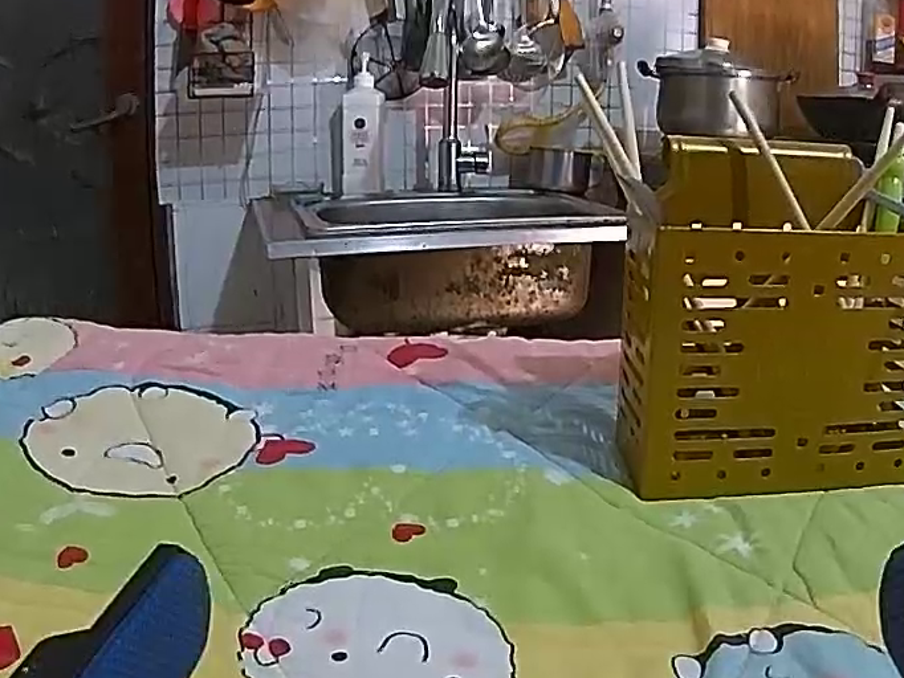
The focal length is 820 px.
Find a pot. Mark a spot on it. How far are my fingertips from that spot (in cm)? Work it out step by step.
Where the fingertips would meet: at (538, 536), depth ≈ 13.1 cm
Pot: at (697, 86), depth ≈ 148.6 cm
Forward = object depth - fingertip depth = 148.6 - 13.1 = 135.5 cm
Right of the fingertips ≈ 29.8 cm
Down from the fingertips ≈ -48.1 cm
Total distance = √(forward² + right² + down²) = √(135.5² + 29.8² + (-48.1)²) = 146.8 cm
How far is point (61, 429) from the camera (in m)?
0.397
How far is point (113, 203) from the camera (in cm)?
149.0
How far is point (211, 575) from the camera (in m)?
0.293
